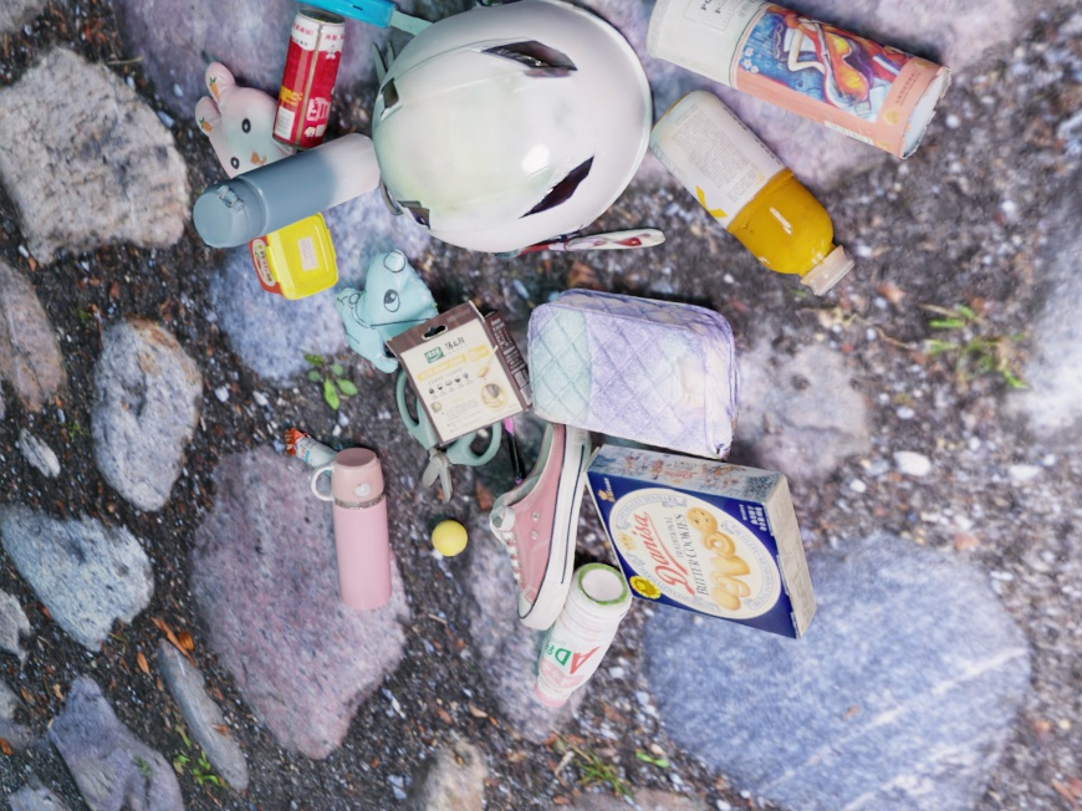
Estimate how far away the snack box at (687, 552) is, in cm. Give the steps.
Edges: (600, 449), (804, 631)
True span across the line of sight ≈ 25.3 cm
Apparent span = sqrt((804 - 600)^2 + (631 - 449)^2) = 273 px
Focal length ≈ 1140 px
Distance = focal length * true span / apparent span = 1140 * 25.3 / 273 = 105.6 cm
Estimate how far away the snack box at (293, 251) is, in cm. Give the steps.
Edges: (257, 278), (334, 246)
True span across the line of sight ≈ 9.3 cm
Apparent span = sqrt((334 - 257)^2 + (278 - 246)^2) = 83 px
Distance = focal length * true span / apparent span = 1140 * 9.3 / 83 = 127.7 cm
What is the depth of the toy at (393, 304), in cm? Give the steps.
Edges: (349, 347), (421, 277)
True span across the line of sight ≈ 10.7 cm
Apparent span = sqrt((421 - 349)^2 + (347 - 277)^2) = 100 px
Distance = focal length * true span / apparent span = 1140 * 10.7 / 100 = 122.0 cm
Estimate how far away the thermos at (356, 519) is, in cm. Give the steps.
Edges: (341, 450), (373, 609)
True span across the line of sight ≈ 19.5 cm
Apparent span = sqrt((373 - 341)^2 + (609 - 450)^2) = 162 px
Distance = focal length * true span / apparent span = 1140 * 19.5 / 162 = 137.2 cm
